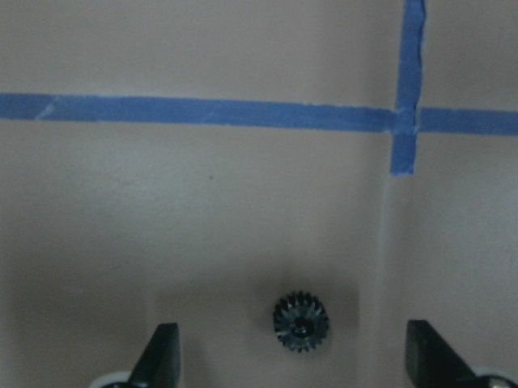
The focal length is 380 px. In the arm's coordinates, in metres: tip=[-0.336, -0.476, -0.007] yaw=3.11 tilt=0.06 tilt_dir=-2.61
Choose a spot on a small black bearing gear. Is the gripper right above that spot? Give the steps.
Small black bearing gear: pixel (301, 321)
Spot straight below the gripper: (290, 329)
Offset right in the picture ≈ 0.005 m
Offset up in the picture ≈ 0.006 m
Picture right, in the arm's axes = (cos(yaw), sin(yaw)) = (cos(3.11), sin(3.11)) = (-1.000, 0.032)
Picture up, in the arm's axes = (-sin(yaw), cos(yaw)) = (-0.032, -1.000)
Move = offset right * picture right + offset up * picture up = 0.005 * (-1.000, 0.032) + 0.006 * (-0.032, -1.000) = (-0.005, -0.006) m
Goal = tip + move = (-0.336, -0.476) + (-0.005, -0.006) = (-0.341, -0.482) m
Length of the move = sqrt((-0.005)^2 + (-0.006)^2) = 0.008 m
Lined up (within 0.02 m)? 0.008 < 0.02, so yes
